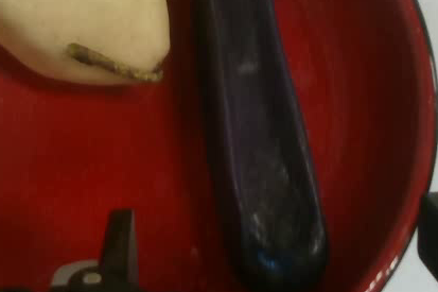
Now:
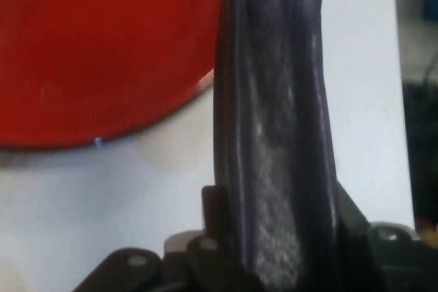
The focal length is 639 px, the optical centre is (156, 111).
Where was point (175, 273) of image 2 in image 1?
on the gripper
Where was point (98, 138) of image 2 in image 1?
out of view
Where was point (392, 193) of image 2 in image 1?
out of view
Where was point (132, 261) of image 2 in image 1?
on the gripper
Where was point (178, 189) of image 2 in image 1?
out of view
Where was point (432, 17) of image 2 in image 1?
out of view
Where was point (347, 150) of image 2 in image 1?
out of view
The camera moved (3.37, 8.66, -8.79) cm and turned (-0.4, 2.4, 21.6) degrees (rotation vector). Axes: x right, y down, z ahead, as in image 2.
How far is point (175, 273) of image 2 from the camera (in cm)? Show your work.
In image 1: it moves with the camera, so can't triangulate
Depth ~ 13.6 cm
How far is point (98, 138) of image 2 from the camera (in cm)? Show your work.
In image 1: out of view, so can't triangulate
Depth ~ 32.2 cm
